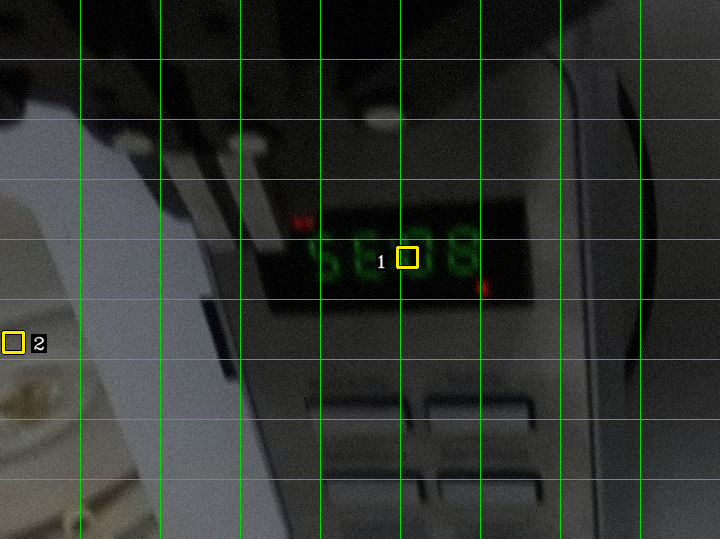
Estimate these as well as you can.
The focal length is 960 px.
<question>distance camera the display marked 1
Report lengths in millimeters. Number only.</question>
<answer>189</answer>
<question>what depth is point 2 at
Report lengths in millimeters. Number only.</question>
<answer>508</answer>
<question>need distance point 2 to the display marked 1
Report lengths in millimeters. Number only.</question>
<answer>373</answer>
